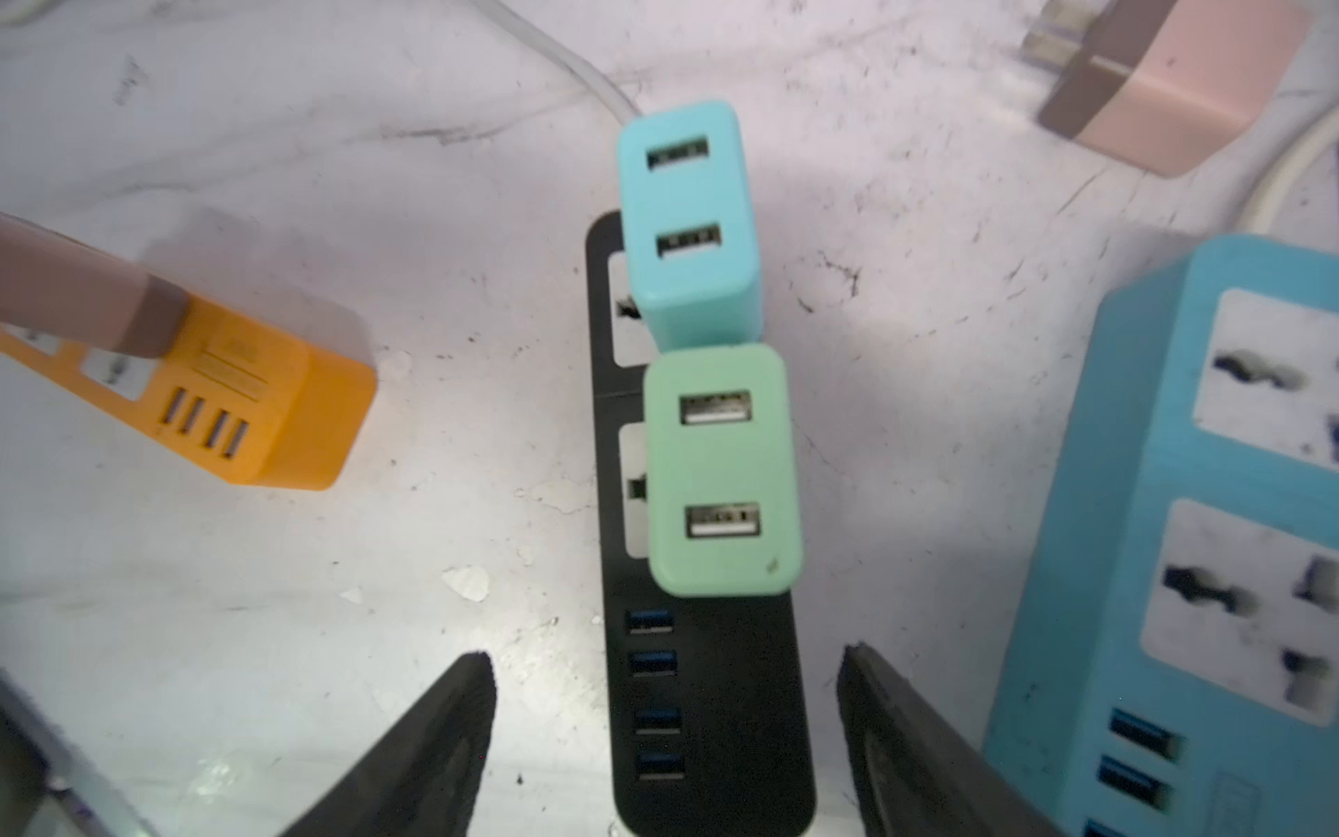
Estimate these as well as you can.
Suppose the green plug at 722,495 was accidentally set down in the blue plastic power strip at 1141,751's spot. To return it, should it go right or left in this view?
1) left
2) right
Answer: 1) left
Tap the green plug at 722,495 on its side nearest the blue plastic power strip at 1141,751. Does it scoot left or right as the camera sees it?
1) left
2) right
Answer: 1) left
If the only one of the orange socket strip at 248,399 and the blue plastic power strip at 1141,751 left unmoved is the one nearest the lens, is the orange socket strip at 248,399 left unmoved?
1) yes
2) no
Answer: 2) no
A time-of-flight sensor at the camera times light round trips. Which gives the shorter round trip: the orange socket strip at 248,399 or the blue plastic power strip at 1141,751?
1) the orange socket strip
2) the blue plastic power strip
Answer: 2) the blue plastic power strip
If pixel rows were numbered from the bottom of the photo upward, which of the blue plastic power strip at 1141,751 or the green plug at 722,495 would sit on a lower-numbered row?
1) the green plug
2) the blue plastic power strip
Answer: 2) the blue plastic power strip
